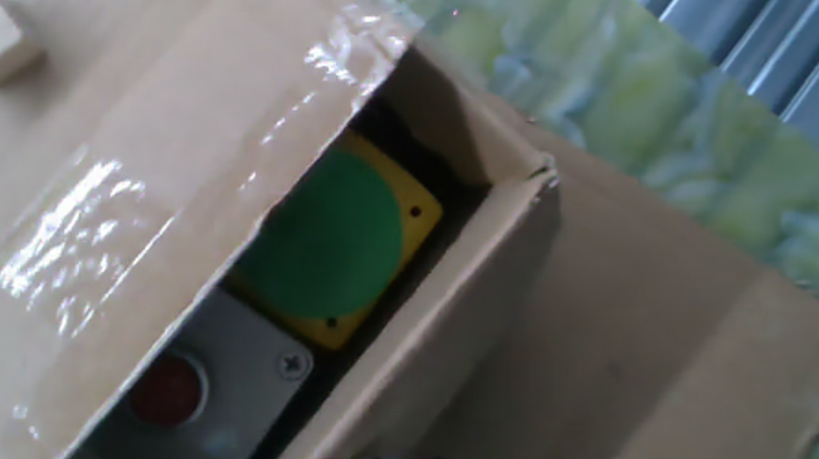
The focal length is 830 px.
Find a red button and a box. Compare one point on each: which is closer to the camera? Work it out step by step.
Red button: at (164, 399), depth ≈ 26.9 cm
Box: at (70, 193), depth ≈ 21.8 cm
Comparison: 21.8 < 26.9
Closer: box
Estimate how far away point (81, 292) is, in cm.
21.0
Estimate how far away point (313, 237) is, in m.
0.277
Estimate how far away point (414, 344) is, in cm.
22.1
